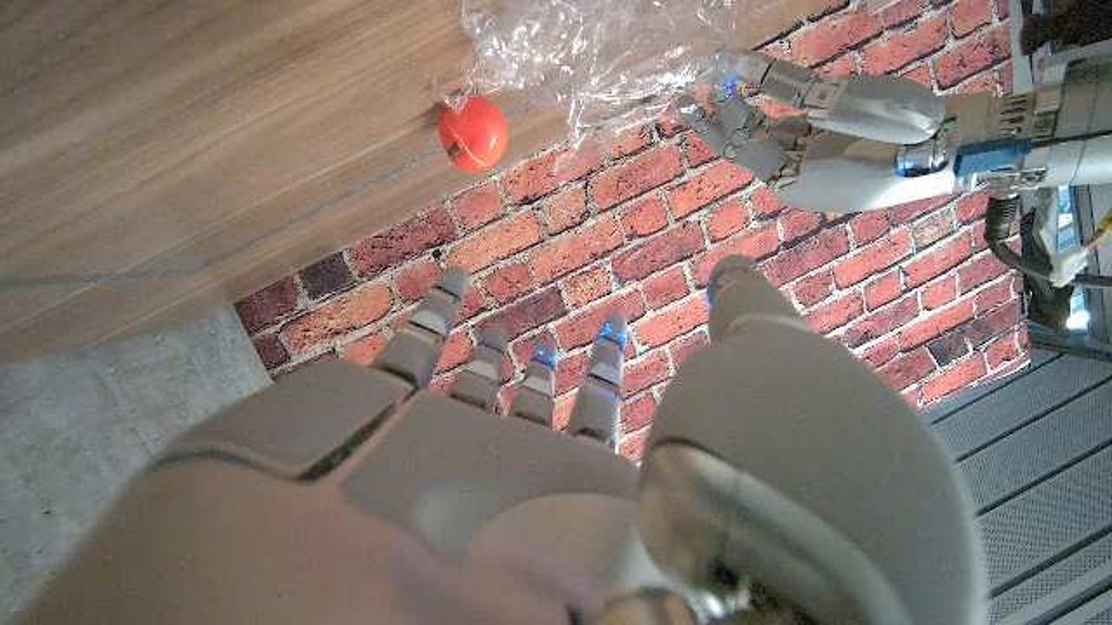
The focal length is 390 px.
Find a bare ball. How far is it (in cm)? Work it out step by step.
Location: (469, 129)
Endpoints: (443, 150), (504, 119)
Span in the image = √((504 − 443)² + (150 − 119)²) = 68 px
Physical span ≈ 5.7 cm
Depth = focal length × physical span / span in the image = 390 × 5.7 / 68 = 32.7 cm
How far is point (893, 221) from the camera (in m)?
0.811
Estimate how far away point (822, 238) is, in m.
0.793
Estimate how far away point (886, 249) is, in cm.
82.1
